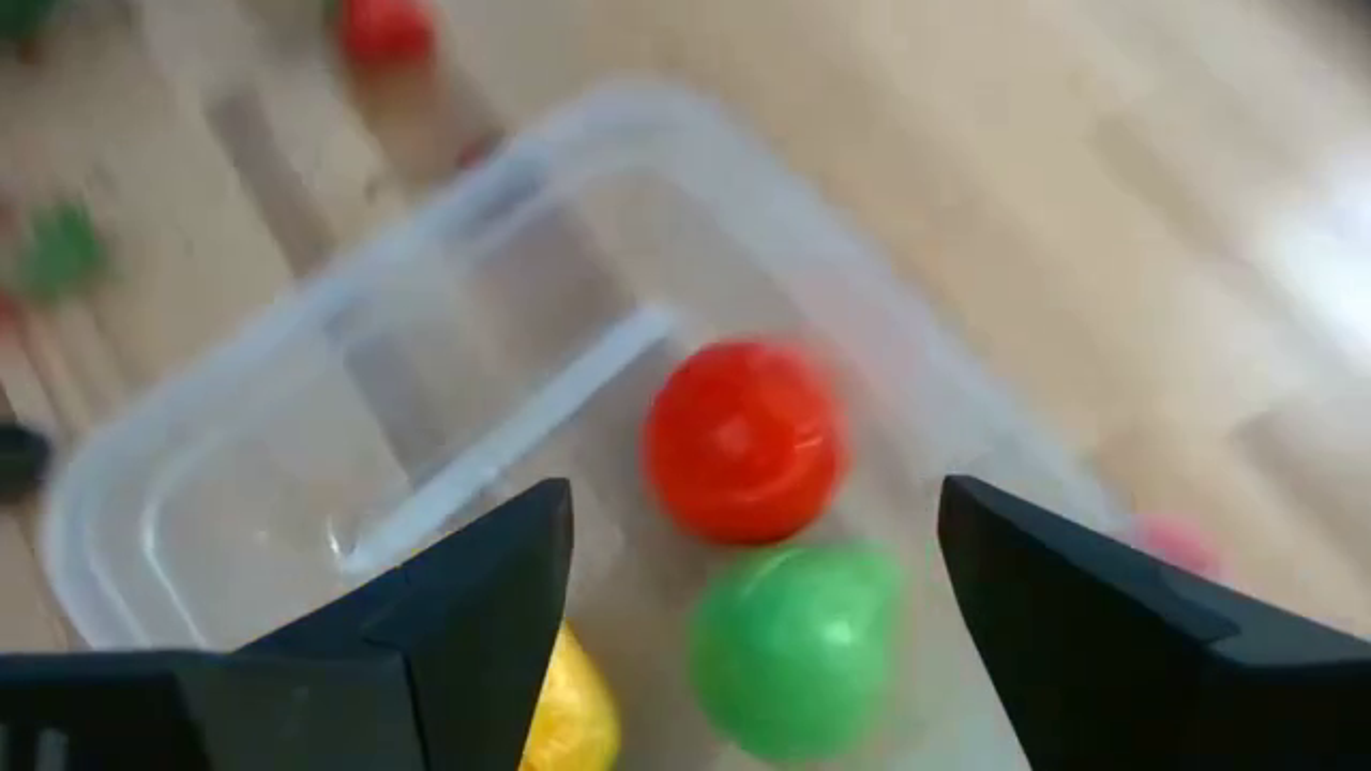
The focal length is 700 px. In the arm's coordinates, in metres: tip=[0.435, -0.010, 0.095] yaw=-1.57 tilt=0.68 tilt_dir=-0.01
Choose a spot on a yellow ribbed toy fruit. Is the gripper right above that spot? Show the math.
Yellow ribbed toy fruit: pixel (573, 735)
Going straight down, the gripper lands at: (738, 551)
Error right in the image ≈ -0.038 m
Error up in the image ≈ -0.041 m
Image right, in the arm's axes = (cos(yaw), sin(yaw)) = (cos(-1.57), sin(-1.57)) = (0.001, -1.000)
Image up, in the arm's axes = (-sin(yaw), cos(yaw)) = (1.000, 0.001)
Move = error right × image right + error up × image up = -0.038 × (0.001, -1.000) + (-0.041) × (1.000, 0.001) = (-0.041, 0.038) m
Target = tip + move = (0.435, -0.010) + (-0.041, 0.038) = (0.394, 0.028) m
Length of the move = √((-0.041)² + 0.038²) = 0.056 m
Lined up (within 0.02 m)? 0.056 ≥ 0.02, so no
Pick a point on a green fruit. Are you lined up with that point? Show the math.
Green fruit: pixel (802, 611)
Going straight down, the gripper lands at: (738, 551)
Error right in the image ≈ 0.013 m
Error up in the image ≈ -0.014 m
Image right, in the arm's axes = (cos(yaw), sin(yaw)) = (cos(-1.57), sin(-1.57)) = (0.001, -1.000)
Image up, in the arm's axes = (-sin(yaw), cos(yaw)) = (1.000, 0.001)
Move = error right × image right + error up × image up = 0.013 × (0.001, -1.000) + (-0.014) × (1.000, 0.001) = (-0.014, -0.013) m
Target = tip + move = (0.435, -0.010) + (-0.014, -0.013) = (0.421, -0.023) m
Length of the move = √((-0.014)² + (-0.013)²) = 0.019 m
Lined up (within 0.02 m)? 0.019 < 0.02, so yes
